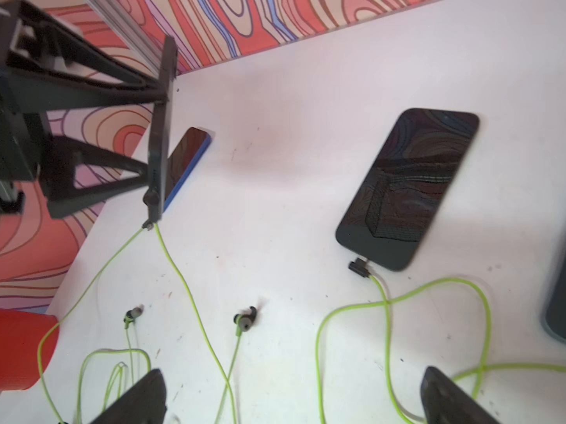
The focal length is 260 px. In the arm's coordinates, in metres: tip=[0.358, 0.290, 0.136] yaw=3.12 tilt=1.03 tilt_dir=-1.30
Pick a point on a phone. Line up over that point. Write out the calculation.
Phone: pixel (384, 225)
Spot straight below the gripper: (370, 386)
Gap right in the image ≈ 0.028 m
Gap up in the image ≈ 0.119 m
Image right, in the arm's axes = (cos(yaw), sin(yaw)) = (cos(3.12), sin(3.12)) = (-1.000, 0.022)
Image up, in the arm's axes = (-sin(yaw), cos(yaw)) = (-0.022, -1.000)
Move = gap right · image right + gap up · image up = 0.028 · (-1.000, 0.022) + 0.119 · (-0.022, -1.000) = (-0.031, -0.118) m
Target = tip + move = (0.358, 0.290) + (-0.031, -0.118) = (0.327, 0.172) m
Distance to move = √((-0.031)² + (-0.118)²) = 0.122 m
Lined up to begin with (within 0.02 m)? 0.122 ≥ 0.02, so no
